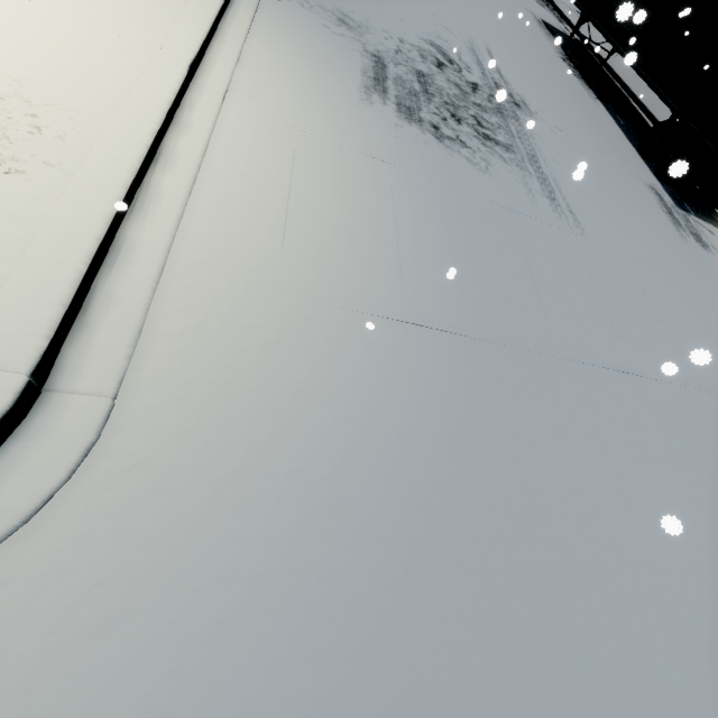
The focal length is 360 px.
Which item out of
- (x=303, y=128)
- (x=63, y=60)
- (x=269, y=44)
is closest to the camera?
(x=63, y=60)

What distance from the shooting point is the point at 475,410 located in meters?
3.61

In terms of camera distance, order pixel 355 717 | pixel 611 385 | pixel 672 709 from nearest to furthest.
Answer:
pixel 355 717 < pixel 672 709 < pixel 611 385

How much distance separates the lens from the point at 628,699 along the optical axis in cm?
274

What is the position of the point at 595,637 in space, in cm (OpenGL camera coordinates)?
(190, -224, -288)

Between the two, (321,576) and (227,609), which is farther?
(321,576)

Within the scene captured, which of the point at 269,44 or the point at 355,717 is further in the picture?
the point at 269,44

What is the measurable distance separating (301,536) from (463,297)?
328 cm

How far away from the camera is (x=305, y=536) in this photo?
8.16ft

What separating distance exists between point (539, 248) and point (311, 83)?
455 centimetres

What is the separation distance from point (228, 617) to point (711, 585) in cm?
463

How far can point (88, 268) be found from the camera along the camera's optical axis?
8.63ft

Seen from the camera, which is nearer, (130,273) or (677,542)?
(130,273)

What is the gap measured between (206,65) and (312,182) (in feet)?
7.44

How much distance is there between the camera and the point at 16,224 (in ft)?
8.41

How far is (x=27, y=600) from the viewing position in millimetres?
1861

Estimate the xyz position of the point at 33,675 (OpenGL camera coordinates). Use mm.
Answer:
(-1584, -1541, -1745)

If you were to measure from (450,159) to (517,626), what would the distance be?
21.6ft

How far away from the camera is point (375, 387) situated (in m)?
3.31

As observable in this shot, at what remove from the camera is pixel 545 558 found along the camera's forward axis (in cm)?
308

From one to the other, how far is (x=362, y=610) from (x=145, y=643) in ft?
4.17

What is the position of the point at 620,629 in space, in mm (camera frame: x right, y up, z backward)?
(2190, -2266, -3002)

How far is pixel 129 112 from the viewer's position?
3.48 meters
